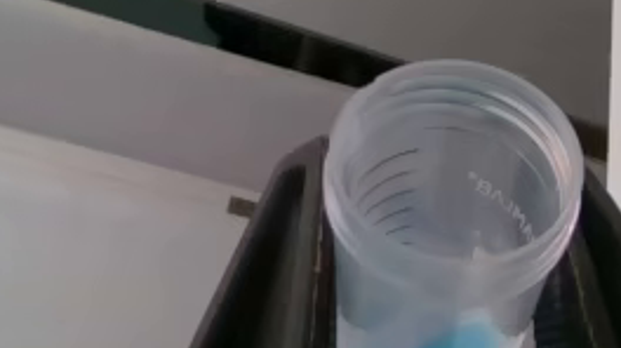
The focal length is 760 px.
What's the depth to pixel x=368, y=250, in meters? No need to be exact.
approximately 0.09 m
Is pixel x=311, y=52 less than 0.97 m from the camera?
no
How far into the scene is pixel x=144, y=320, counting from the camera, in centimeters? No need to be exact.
approximately 98 cm
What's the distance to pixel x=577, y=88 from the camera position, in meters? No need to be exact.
approximately 1.67 m
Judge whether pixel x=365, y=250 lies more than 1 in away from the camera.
yes
